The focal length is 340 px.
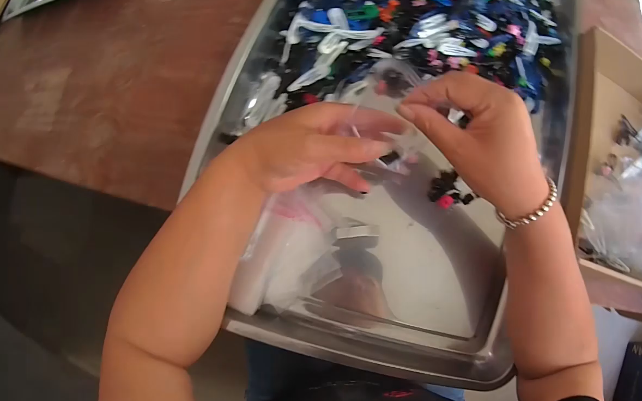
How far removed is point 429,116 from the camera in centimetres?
22.0

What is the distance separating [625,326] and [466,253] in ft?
3.643

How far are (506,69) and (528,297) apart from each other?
0.871 feet

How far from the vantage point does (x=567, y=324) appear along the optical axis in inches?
8.43

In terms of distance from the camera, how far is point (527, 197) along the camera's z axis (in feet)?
0.646

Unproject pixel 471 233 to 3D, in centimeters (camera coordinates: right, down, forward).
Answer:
(17.9, 3.9, 37.2)

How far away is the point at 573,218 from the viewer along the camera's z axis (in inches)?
10.45

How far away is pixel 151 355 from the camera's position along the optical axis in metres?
0.235

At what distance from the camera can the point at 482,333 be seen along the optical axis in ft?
1.080

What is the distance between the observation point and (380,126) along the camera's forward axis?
0.289m

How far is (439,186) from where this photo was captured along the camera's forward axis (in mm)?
339

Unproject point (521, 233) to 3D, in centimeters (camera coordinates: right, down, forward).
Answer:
(15.4, 2.4, 22.6)

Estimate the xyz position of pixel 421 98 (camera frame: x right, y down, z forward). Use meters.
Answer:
(0.068, -0.073, 0.222)

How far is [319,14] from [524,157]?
276 millimetres

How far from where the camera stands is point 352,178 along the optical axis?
1.033 ft
